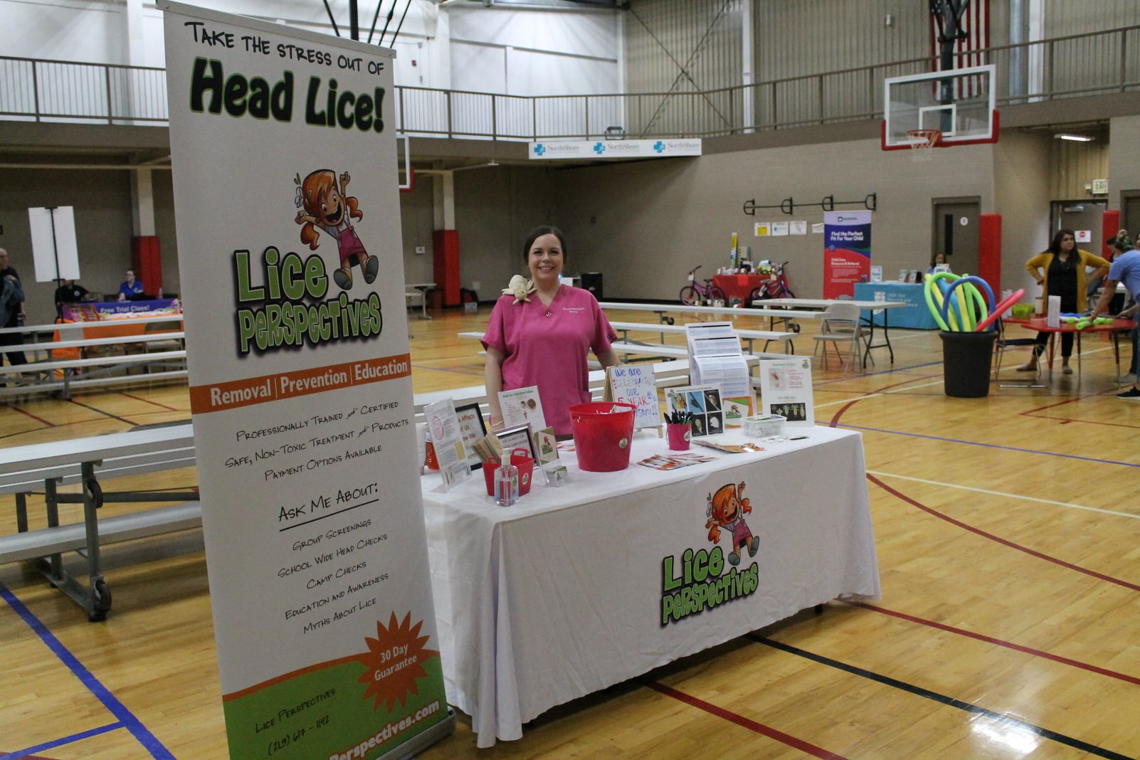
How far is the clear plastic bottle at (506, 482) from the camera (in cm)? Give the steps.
Edges: (506, 463), (506, 506)
True size ≈ 12.8 cm
Size in pixels = 506 − 463 = 43 px
Focal length ≈ 970 px
Distance from the camera = focal length × true size ÷ size in pixels = 970 × 12.8 ÷ 43 = 288.7 cm
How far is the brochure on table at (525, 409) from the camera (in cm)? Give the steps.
Edges: (527, 387), (535, 432)
True size ≈ 15.7 cm
Size in pixels = √((535 − 527)² + (432 − 387)²) = 46 px
Distance from the camera = focal length × true size ÷ size in pixels = 970 × 15.7 ÷ 46 = 331.1 cm
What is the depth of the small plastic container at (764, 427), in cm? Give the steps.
Edges: (742, 427), (786, 424)
True size ≈ 17.0 cm
Size in pixels = √((786 − 742)² + (427 − 424)²) = 44 px
Distance from the camera = focal length × true size ÷ size in pixels = 970 × 17.0 ÷ 44 = 374.8 cm
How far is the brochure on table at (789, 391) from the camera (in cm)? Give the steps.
Edges: (789, 356), (790, 427)
True size ≈ 28.7 cm
Size in pixels = √((790 − 789)² + (427 − 356)²) = 71 px
Distance from the camera = focal length × true size ÷ size in pixels = 970 × 28.7 ÷ 71 = 392.1 cm
